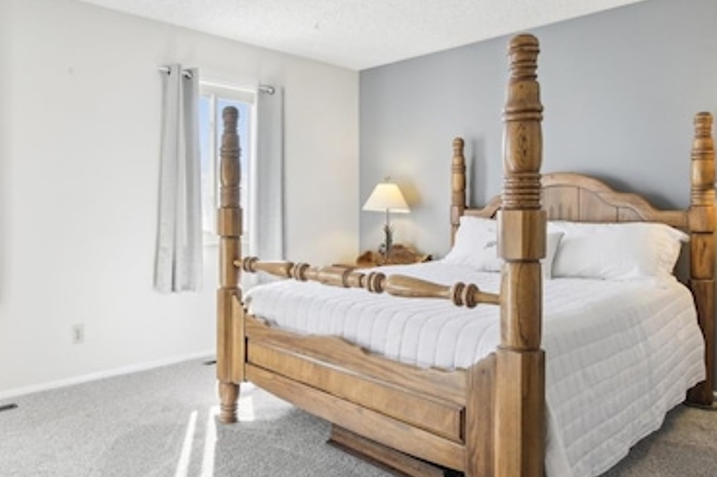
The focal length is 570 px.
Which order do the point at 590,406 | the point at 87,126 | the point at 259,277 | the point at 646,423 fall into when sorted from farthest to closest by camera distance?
the point at 259,277, the point at 87,126, the point at 646,423, the point at 590,406

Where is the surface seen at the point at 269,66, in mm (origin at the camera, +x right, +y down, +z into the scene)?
(-739, -1404, 4509)

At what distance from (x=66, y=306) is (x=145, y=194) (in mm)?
892

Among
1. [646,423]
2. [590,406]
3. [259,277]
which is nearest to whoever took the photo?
[590,406]

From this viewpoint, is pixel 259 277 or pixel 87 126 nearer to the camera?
pixel 87 126

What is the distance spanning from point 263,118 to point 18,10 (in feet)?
6.26

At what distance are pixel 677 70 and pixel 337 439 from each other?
2.97 m

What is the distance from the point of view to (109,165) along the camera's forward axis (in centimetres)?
352

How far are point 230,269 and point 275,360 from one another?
1.82 feet

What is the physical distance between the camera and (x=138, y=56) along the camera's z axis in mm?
3633

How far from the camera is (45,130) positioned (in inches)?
126

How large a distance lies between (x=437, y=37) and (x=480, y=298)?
2999 millimetres

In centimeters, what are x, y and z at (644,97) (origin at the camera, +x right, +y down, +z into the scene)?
(176, -89, 381)

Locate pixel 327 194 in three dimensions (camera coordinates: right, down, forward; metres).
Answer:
(-0.30, -0.40, 5.07)

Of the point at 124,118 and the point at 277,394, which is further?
the point at 124,118

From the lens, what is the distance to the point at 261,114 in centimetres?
445

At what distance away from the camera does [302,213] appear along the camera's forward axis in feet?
15.9

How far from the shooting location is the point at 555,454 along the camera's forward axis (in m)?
1.82

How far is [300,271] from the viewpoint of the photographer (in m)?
2.57

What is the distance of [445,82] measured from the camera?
15.4 feet

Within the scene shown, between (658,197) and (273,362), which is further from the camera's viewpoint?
(658,197)

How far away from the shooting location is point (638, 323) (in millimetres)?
2666

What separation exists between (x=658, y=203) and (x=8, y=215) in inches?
154
